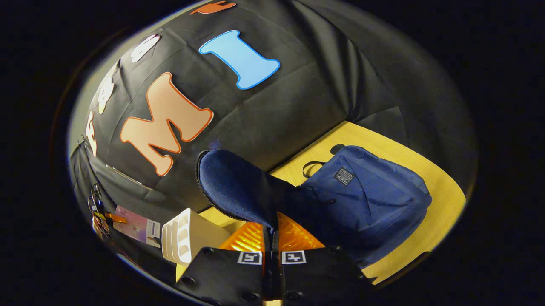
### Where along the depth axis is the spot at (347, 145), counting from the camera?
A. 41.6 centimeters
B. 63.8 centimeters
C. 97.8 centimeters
A

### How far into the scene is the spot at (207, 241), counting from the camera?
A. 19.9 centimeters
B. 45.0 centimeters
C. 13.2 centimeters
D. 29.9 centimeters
D

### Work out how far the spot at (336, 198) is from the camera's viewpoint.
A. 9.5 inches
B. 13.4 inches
A

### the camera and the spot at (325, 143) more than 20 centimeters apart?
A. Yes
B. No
A

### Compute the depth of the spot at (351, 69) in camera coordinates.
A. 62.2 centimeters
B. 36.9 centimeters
B

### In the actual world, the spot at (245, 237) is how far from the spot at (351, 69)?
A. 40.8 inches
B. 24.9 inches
B

